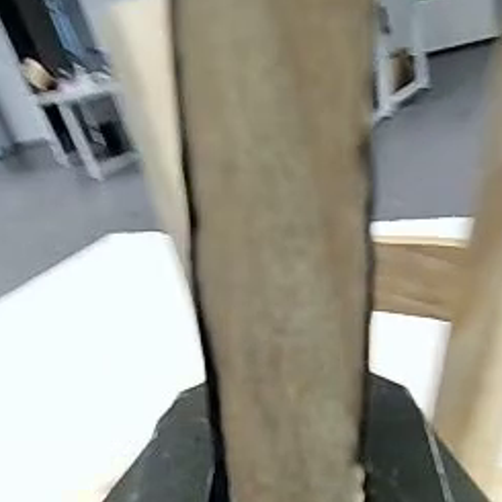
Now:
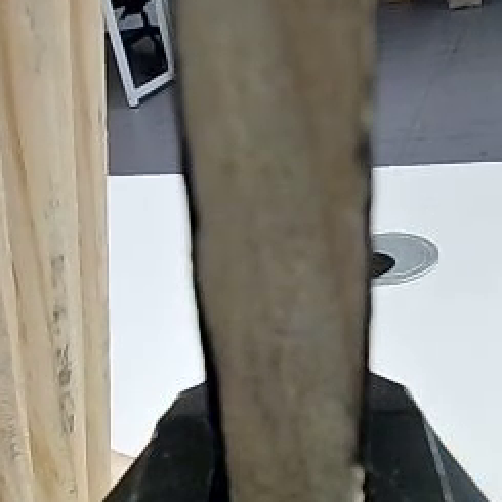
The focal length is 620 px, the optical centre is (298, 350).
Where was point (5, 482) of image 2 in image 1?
[473, 468]
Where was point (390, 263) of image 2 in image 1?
out of view
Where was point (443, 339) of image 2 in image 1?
out of view
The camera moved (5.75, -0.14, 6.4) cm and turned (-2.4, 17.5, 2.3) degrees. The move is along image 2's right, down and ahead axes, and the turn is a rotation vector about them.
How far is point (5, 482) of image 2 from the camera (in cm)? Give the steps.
Match in image 1: (473, 468)
Lens distortion: small
Corrected for the turn = (473, 468) rotated by (2.4, -17.5, -2.3) degrees = (283, 434)
Shift in x = 283 - 5 = 278 px
Pixels from centre = 283 - 298 = -15 px
Depth = (focal length * move right - pixels from centre * move ahead) / shift = (620 * 5.75 - (-15) * 6.4) / 278 = (3565 - (-96)) / 278 = 3661 / 278 = 13.2 cm
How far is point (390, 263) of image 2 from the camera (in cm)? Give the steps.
Match in image 1: out of view, so can't triangulate
Depth by eye: about 34.4 cm
